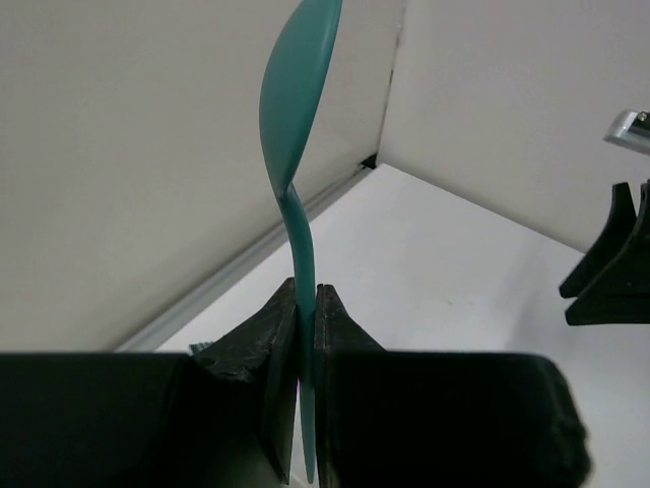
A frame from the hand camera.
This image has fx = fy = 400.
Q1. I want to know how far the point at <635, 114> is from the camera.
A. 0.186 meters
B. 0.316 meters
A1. B

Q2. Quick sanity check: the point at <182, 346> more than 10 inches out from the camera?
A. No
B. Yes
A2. B

